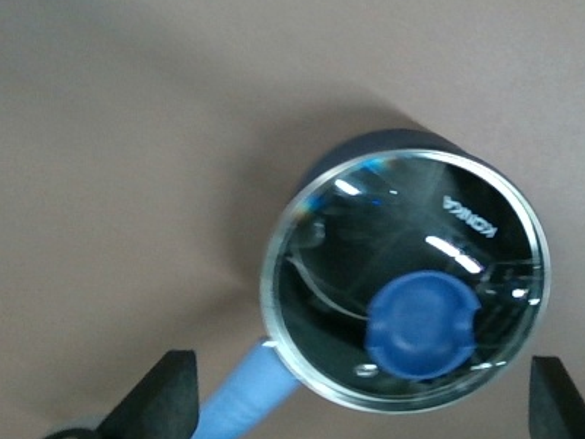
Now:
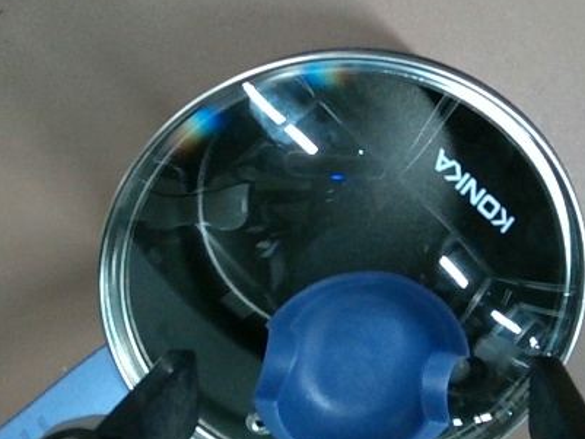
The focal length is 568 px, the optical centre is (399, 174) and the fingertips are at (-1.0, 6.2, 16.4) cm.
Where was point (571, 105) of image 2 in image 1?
[531, 141]
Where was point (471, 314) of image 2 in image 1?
[482, 287]
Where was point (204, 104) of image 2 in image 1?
[312, 192]
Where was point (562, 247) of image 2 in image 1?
[527, 240]
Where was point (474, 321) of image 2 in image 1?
[484, 291]
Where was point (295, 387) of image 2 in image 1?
[390, 339]
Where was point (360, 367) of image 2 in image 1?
[421, 323]
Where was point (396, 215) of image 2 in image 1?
[426, 235]
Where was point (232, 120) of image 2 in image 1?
[327, 198]
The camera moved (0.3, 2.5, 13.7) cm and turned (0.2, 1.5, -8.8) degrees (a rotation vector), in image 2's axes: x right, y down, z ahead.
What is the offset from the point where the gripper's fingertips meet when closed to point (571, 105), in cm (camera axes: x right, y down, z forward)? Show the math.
Same point in image 1: (531, 141)
Lens distortion: small
Corrected for the turn = (531, 141) rotated by (-0.2, -1.5, 8.8) degrees = (519, 162)
Disparity in y = 162 - 105 = 57 px
Pixels from centre = 162 - 174 = -12 px
Depth = (focal length * move down - pixels from centre * move ahead) / disparity = (568 * 2.5 - (-12) * 13.7) / 57 = (1420 - (-164.4)) / 57 = 1584.4 / 57 = 27.8 cm
Right of the camera = (x - centre x) * depth / focal length = (571 - 399) * 27.8 / 568 = 8.4 cm
Down from the camera = (y - centre y) * depth / focal length = (105 - 174) * 27.8 / 568 = -3.4 cm
From the fingertips = (right, down, depth) - fingertips = (8.4, -3.4, 27.8) - (-1.0, 6.2, 16.4) = (9.4, -9.6, 11.4) cm
Is that point where the fingertips would close? no
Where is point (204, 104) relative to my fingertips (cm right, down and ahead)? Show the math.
Same point in image 1: (312, 192)
Lens distortion: small
Corrected for the turn = (312, 192) rotated by (-0.2, -1.5, 8.8) degrees = (295, 179)
Disparity in x = 295 - 204 = 91 px
Pixels from centre = 295 - 399 = -104 px
Depth = (focal length * move right - pixels from centre * move ahead) / disparity = (568 * 0.3 - (-104) * 13.7) / 91 = (170.4 - (-1424.8)) / 91 = 1595.2 / 91 = 17.5 cm
Right of the camera = (x - centre x) * depth / focal length = (204 - 399) * 17.5 / 568 = -6.0 cm
Down from the camera = (y - centre y) * depth / focal length = (104 - 174) * 17.5 / 568 = -2.2 cm
From the fingertips = (right, down, depth) - fingertips = (-6.0, -2.2, 17.5) - (-1.0, 6.2, 16.4) = (-5.0, -8.4, 1.1) cm
Is that point where the fingertips would close? no
